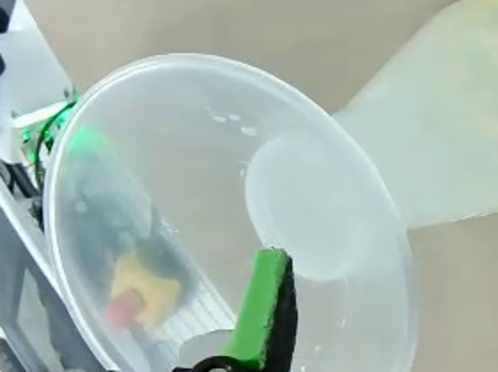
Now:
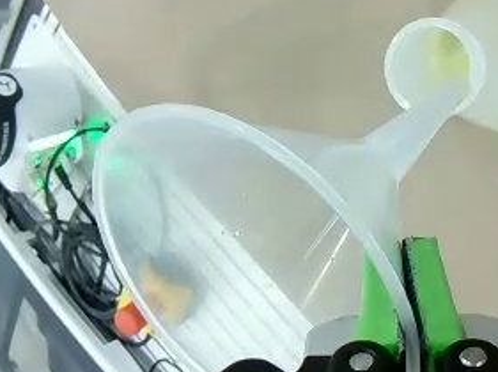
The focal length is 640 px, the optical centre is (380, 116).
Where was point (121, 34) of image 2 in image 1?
[76, 18]
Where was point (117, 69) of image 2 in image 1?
[75, 58]
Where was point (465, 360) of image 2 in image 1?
on the gripper
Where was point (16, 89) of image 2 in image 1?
out of view
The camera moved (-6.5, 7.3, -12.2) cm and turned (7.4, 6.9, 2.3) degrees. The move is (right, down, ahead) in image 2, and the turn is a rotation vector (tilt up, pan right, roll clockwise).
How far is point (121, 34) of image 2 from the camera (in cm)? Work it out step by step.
In image 1: (76, 18)
Lens distortion: too large to triangulate
Estimated depth ≈ 59.6 cm
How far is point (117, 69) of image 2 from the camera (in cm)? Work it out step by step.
In image 1: (75, 58)
Lens distortion: too large to triangulate
Estimated depth ≈ 60.3 cm
